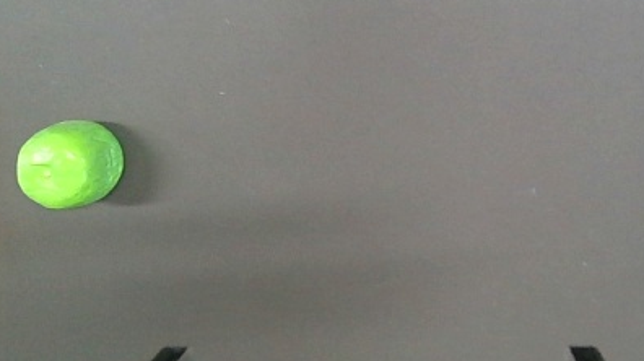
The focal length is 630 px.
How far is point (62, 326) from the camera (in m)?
0.612
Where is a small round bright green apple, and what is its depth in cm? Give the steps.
Pixel: (70, 161)
Edge pixels: (65, 123), (74, 207)
Size in pixels = √((74 - 65)² + (207 - 123)²) = 84 px
Actual size ≈ 7.1 cm
Distance = focal length × actual size / size in pixels = 630 × 7.1 / 84 = 53.2 cm
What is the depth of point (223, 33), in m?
0.552
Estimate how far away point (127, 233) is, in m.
0.591
